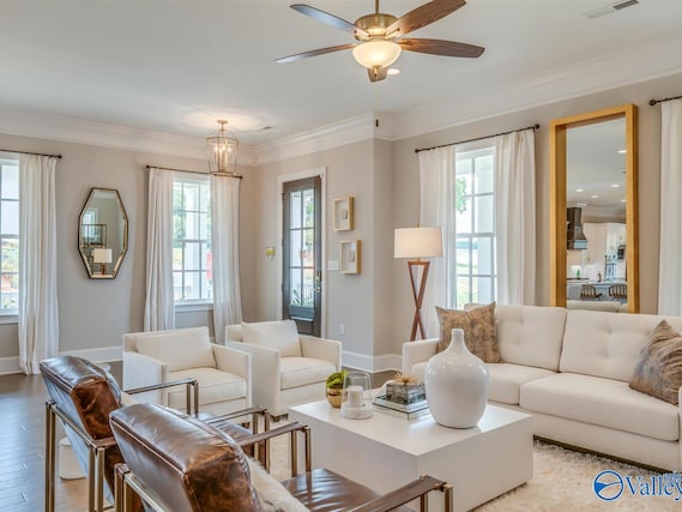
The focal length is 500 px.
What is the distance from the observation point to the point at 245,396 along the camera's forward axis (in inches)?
149

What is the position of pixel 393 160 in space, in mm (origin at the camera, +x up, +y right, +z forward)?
(1179, 645, 6136)

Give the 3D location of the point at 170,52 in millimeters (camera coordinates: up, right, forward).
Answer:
(1675, -1401, 4045)

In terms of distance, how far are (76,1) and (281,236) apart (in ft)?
14.1

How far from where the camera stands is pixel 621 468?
3097 millimetres

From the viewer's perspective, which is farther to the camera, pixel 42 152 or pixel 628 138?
pixel 42 152

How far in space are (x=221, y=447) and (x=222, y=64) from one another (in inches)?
154

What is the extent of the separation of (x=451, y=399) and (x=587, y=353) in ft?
5.69

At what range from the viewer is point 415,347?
4.21 metres

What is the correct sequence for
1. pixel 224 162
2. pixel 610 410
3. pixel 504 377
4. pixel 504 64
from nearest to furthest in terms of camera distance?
pixel 610 410, pixel 504 377, pixel 504 64, pixel 224 162

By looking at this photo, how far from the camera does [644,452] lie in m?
2.98

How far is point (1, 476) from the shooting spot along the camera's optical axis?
9.56 ft

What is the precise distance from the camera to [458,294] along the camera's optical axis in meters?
5.50

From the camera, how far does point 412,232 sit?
4832 mm

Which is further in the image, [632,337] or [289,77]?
[289,77]

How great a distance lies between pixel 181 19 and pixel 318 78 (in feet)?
5.02

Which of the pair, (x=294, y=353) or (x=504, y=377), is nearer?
(x=504, y=377)

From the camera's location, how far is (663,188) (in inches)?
158

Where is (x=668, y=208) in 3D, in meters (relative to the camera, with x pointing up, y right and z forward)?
(0.38, 2.57, 3.99)

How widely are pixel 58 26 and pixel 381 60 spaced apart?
2.47 meters

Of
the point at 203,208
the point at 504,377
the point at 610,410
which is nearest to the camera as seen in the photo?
the point at 610,410

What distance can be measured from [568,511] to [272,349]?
2321mm

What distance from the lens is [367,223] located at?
5985mm
